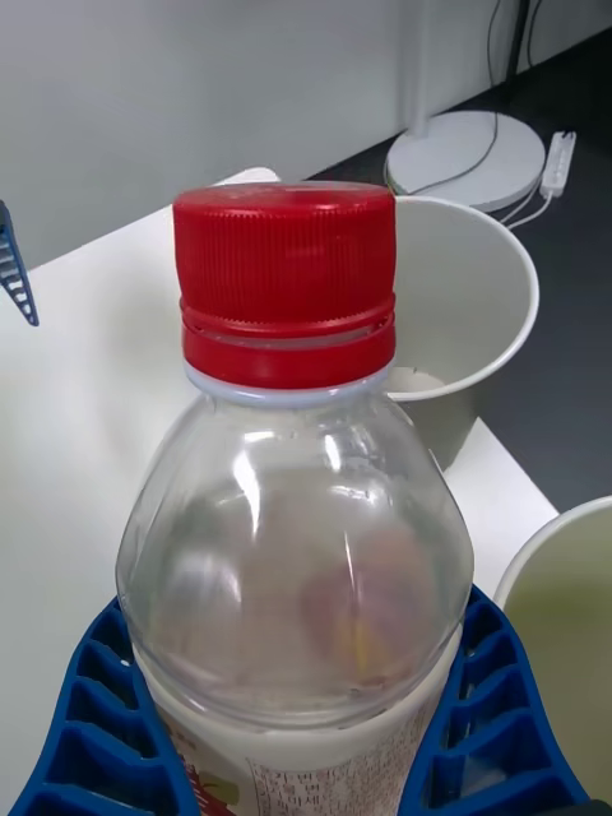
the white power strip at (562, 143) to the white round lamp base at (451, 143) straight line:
40 cm
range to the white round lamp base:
196 cm
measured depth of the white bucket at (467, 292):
48 cm
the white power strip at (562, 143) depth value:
184 cm
